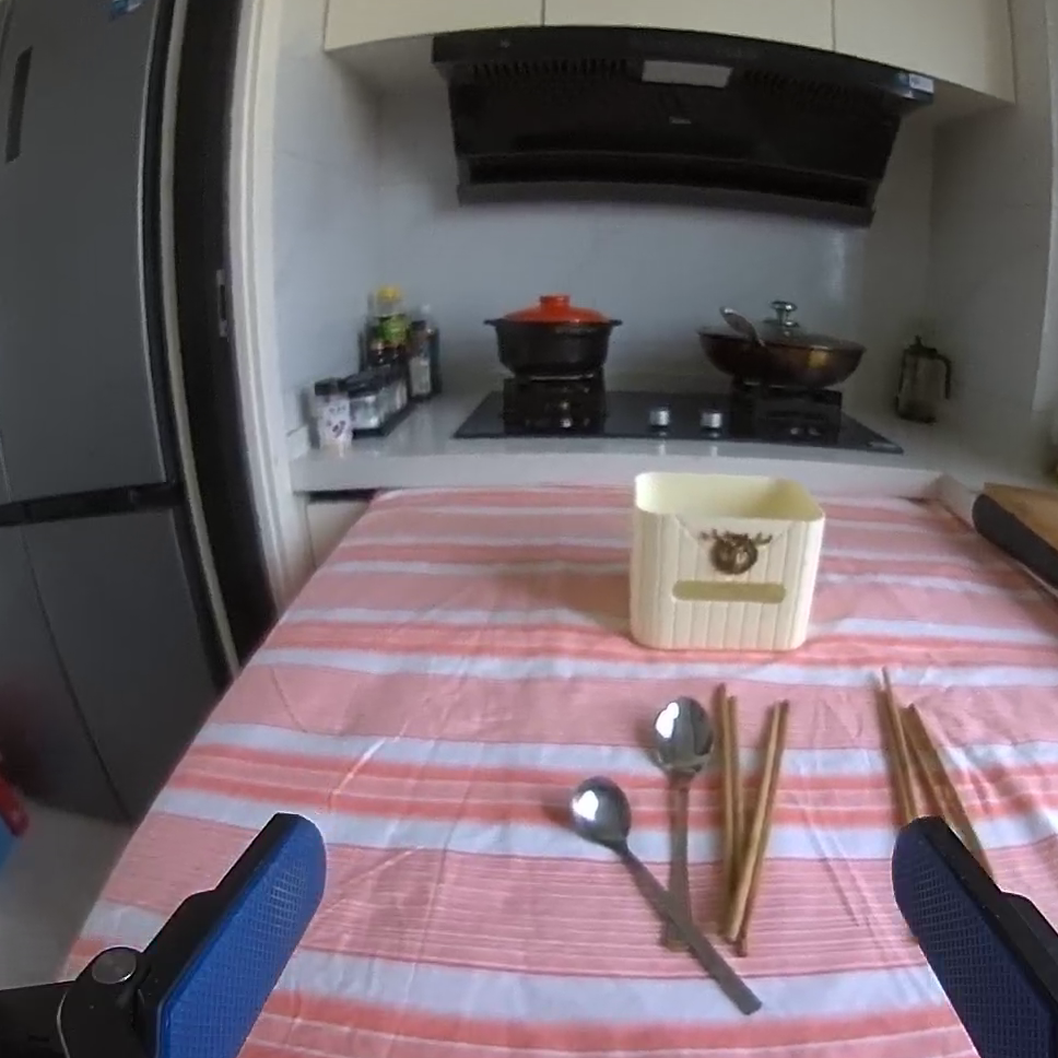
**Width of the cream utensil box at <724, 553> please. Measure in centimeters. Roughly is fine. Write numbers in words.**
Sixteen centimetres

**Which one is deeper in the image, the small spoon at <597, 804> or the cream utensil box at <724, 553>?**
The cream utensil box

